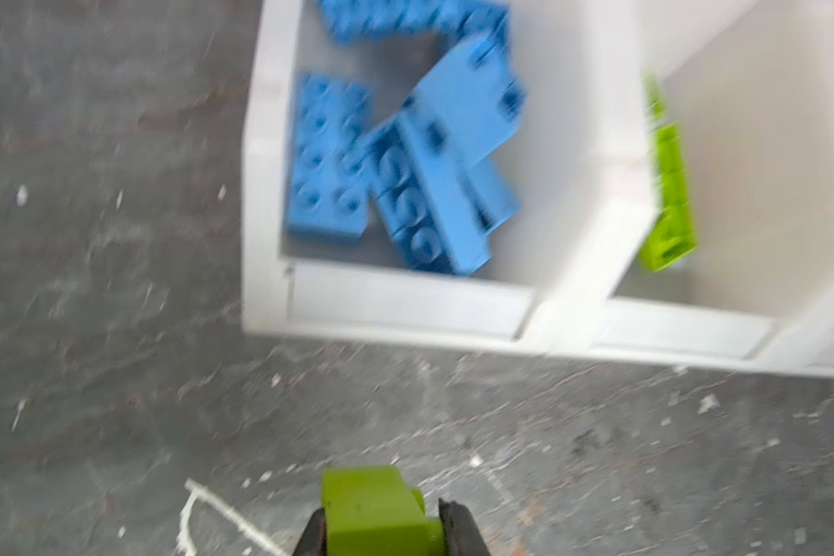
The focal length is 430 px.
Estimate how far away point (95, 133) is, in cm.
18.0
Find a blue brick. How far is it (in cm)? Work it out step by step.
Position in the image: (326, 200)
Edges: (324, 238), (340, 80)
Span in the image = √((340 − 324)² + (238 − 80)²) = 159 px
Real span ≈ 6.5 cm
Depth = focal length × real span / span in the image = 430 × 6.5 / 159 = 17.6 cm
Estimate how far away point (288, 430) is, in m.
0.175
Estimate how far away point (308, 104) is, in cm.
18.1
